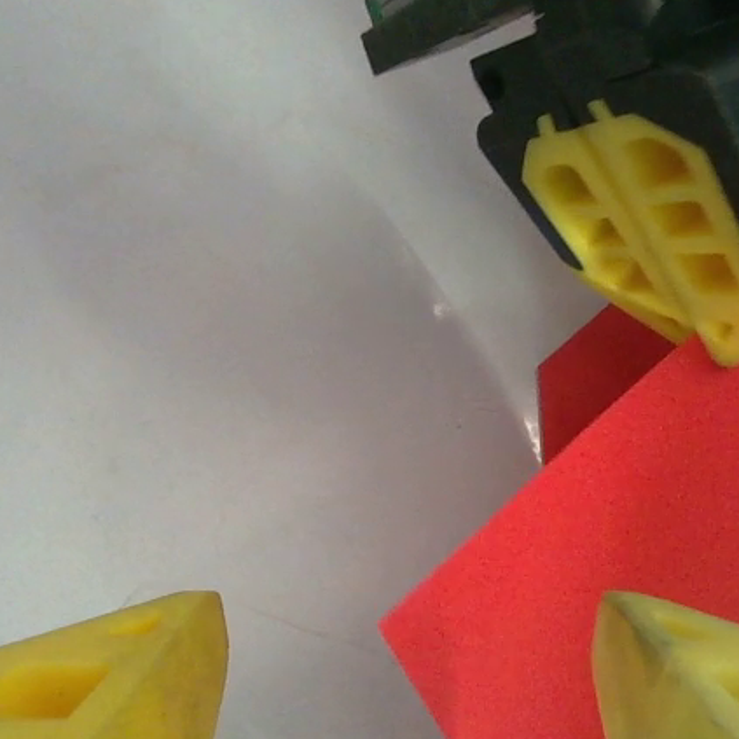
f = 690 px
Horizontal alignment with the red paper at column 722, row 491 requires moving which way, left or right?
Right, I think.
Would the gripper still be short of the red paper at column 722, row 491 after advancing 3 centimetres in the direction it points?
Yes.
